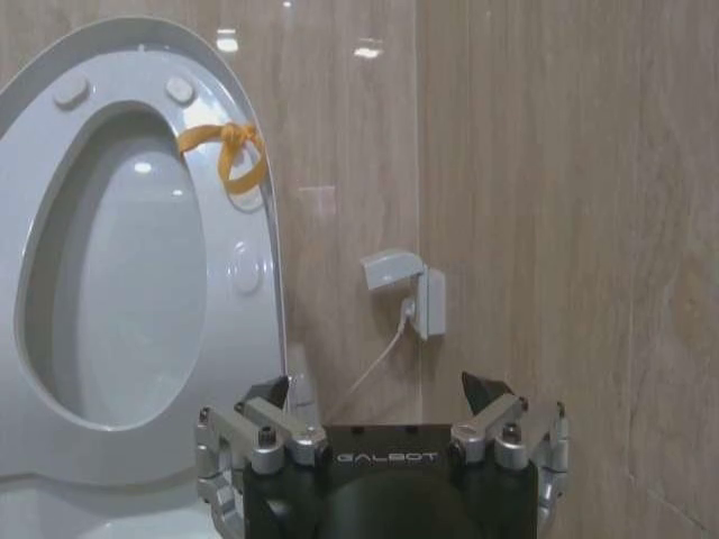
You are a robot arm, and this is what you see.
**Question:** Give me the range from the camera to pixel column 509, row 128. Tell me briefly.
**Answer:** I'd estimate 47.4 cm.

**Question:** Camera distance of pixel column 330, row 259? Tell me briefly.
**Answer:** The camera is 72.9 cm from pixel column 330, row 259.

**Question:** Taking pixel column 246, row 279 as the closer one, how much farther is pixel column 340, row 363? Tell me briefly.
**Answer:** Depth difference is 31.1 cm.

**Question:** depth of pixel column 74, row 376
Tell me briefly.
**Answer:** Depth: 44.0 cm.

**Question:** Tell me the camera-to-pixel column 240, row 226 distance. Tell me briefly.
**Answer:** Roughly 43.2 cm.

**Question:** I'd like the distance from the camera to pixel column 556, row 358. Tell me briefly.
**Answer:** Somewhere near 38.9 cm.

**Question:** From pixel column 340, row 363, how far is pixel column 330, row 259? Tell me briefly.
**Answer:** I get 15.7 cm.

